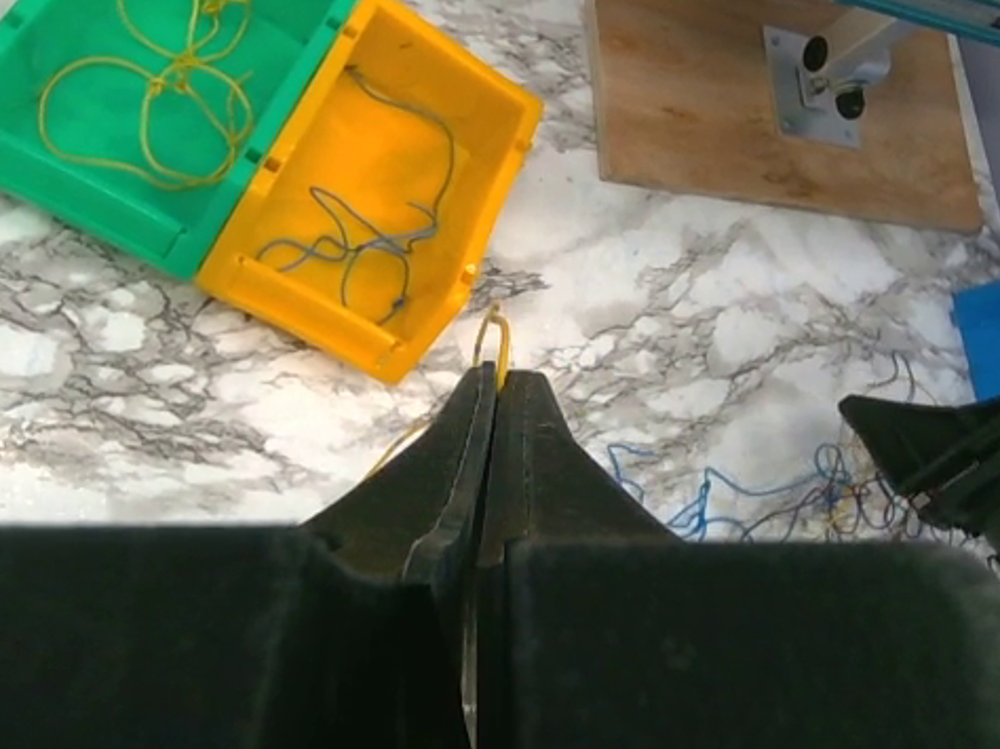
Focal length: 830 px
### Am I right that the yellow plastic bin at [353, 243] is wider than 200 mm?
No

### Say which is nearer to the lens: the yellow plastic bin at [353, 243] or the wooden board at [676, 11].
The yellow plastic bin

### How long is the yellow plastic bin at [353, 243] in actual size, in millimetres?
Approx. 180 mm

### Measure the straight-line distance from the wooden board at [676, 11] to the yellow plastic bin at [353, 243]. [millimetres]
Approx. 336 mm

